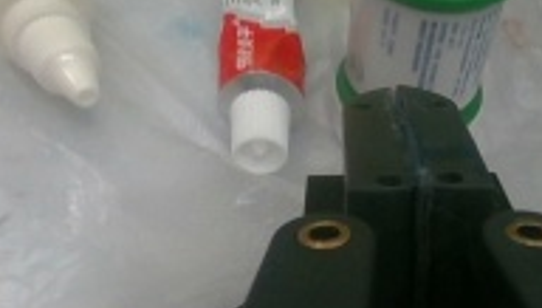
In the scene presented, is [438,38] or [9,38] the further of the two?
[9,38]

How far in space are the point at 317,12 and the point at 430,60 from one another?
71 mm

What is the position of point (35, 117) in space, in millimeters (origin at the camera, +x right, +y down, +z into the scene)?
(-61, -9, 172)

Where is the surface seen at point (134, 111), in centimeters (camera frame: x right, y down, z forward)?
(-3.6, -1.1, 17.4)

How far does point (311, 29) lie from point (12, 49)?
0.277ft

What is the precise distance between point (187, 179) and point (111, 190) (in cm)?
1.9

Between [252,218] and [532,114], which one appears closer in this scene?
[252,218]

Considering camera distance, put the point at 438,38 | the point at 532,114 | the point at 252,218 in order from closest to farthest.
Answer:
the point at 438,38
the point at 252,218
the point at 532,114

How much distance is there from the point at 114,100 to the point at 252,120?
0.136 feet

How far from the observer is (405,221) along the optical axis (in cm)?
8.1

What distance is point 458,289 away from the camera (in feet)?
0.263

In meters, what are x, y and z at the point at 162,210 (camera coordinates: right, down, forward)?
(-0.026, 0.014, 0.156)

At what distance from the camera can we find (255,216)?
156 mm

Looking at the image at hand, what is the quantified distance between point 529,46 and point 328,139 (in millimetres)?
80

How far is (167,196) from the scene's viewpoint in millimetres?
159

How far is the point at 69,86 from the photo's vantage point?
0.532 feet

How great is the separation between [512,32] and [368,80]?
0.246ft

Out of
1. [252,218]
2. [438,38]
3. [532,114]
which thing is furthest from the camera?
[532,114]

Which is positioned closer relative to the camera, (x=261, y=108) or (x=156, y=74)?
(x=261, y=108)

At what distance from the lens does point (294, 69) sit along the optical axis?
0.167 metres

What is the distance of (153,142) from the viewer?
0.168 m

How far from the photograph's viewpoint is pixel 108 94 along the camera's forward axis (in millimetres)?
177

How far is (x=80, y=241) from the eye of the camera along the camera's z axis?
151 mm
